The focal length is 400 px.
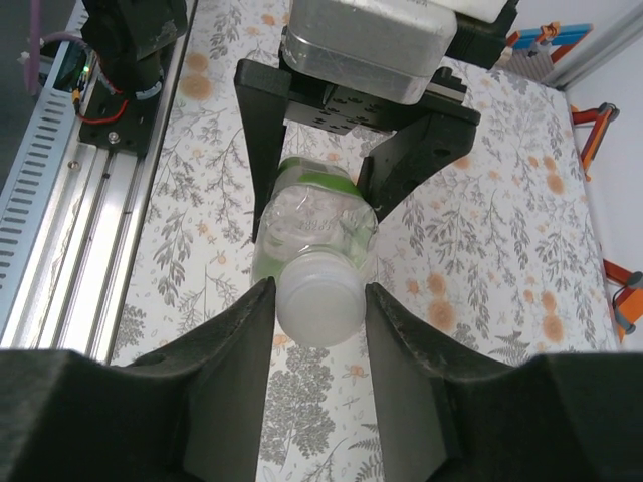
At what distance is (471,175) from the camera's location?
627mm

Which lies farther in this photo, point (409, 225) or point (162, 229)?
point (409, 225)

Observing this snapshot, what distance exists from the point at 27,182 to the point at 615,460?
503mm

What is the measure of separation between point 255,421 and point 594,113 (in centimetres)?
91.1

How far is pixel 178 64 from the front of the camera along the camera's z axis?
509 millimetres

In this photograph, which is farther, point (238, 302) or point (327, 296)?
point (327, 296)

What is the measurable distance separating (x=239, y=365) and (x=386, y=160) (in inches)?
6.14

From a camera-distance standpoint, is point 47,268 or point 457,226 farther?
point 457,226

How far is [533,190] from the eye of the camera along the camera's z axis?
2.187 feet

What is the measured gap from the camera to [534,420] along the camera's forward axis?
0.036 metres

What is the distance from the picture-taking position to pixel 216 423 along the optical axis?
6.8 cm

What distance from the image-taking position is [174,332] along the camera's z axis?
40.4 cm

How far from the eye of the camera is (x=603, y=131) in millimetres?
746

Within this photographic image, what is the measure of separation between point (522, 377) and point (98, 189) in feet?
1.555

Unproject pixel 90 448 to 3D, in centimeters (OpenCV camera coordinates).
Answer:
(-2.2, 2.0, 3.8)

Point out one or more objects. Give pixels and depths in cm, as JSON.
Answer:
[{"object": "whitish cap", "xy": [316, 299], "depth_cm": 14.0}]

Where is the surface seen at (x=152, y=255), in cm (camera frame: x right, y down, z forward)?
(-18.4, 1.7, 42.2)

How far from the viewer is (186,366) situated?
7.1 centimetres
